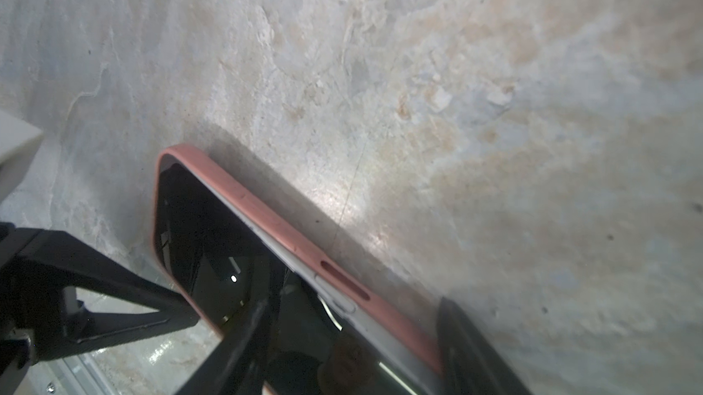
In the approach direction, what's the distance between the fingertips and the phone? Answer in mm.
33 mm
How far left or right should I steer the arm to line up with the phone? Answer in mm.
left by 61 mm
